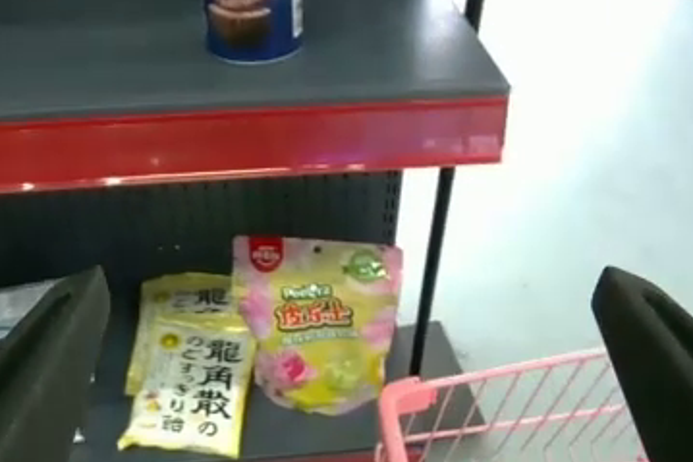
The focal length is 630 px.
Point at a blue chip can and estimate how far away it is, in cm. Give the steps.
Location: (269, 29)
Endpoints: (205, 13), (302, 13)
Apparent size = 302 - 205 = 97 px
Physical size ≈ 6.1 cm
Depth = focal length · physical size / apparent size = 630 · 6.1 / 97 = 39.6 cm
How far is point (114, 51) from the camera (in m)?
0.43
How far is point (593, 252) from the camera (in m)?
1.78
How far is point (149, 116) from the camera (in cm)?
37.5
